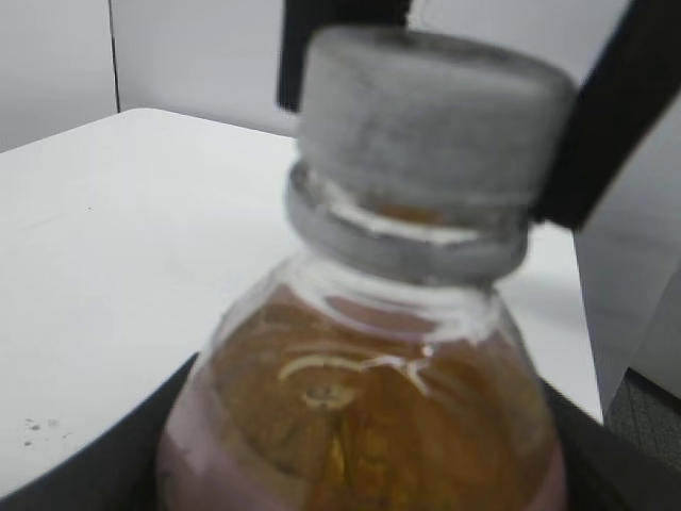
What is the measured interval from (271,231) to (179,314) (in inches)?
4.68

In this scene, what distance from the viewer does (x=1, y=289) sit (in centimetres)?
31.4

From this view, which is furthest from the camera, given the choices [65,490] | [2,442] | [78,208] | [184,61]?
[184,61]

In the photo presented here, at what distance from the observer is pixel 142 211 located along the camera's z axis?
0.415 m

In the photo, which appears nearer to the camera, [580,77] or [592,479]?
[592,479]

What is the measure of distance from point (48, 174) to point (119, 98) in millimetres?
233

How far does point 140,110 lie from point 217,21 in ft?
0.461

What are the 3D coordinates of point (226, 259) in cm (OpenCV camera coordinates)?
(-8.1, 1.5, 36.9)

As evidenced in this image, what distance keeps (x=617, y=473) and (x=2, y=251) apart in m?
0.378

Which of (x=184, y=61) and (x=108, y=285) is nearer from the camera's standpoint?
(x=108, y=285)

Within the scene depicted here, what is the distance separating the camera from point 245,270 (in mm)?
359

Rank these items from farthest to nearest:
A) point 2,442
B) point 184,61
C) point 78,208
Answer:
point 184,61 > point 78,208 > point 2,442

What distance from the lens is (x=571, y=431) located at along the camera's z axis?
0.267ft

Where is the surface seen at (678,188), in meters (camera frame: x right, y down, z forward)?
(0.314, -0.046, 0.491)

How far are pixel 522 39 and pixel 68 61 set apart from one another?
0.487 metres

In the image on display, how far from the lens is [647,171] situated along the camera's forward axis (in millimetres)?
496

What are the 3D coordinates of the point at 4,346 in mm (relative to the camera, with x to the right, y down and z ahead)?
(-174, 56, 273)

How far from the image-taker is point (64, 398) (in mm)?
249

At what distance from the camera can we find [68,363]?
26.9cm

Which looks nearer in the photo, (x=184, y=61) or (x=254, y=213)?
(x=254, y=213)

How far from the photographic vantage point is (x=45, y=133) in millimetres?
607

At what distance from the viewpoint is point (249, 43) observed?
572 millimetres

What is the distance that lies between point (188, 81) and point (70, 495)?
0.608m
